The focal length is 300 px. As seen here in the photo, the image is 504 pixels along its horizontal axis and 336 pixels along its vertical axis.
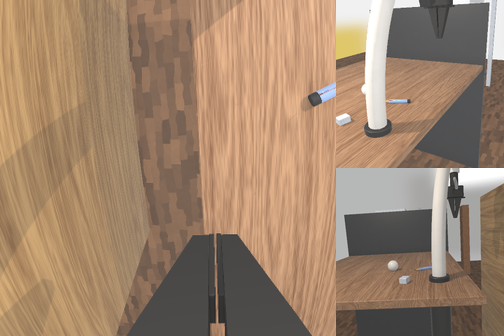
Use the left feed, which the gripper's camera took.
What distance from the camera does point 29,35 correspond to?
49.7cm

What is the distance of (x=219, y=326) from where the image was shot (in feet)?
1.619

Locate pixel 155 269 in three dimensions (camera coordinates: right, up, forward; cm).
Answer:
(-7.5, -53.1, 153.8)

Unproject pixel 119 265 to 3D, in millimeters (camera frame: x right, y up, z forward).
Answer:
(-167, -324, 975)

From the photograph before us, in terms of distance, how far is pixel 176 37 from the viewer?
114.2 centimetres

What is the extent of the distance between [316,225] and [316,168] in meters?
0.091

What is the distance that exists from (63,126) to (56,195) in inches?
6.14

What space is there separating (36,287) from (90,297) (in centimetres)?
25.8

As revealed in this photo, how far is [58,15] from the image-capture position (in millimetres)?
597

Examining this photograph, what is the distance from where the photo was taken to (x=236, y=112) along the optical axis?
0.365 m

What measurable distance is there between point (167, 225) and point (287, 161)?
1108mm

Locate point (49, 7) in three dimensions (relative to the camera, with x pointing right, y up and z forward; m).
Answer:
(-0.264, 0.335, 0.553)

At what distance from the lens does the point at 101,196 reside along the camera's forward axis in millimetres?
867

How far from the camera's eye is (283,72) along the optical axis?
0.339 metres

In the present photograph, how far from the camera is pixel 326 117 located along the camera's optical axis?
1.144 ft

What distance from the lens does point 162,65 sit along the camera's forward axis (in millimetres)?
1190
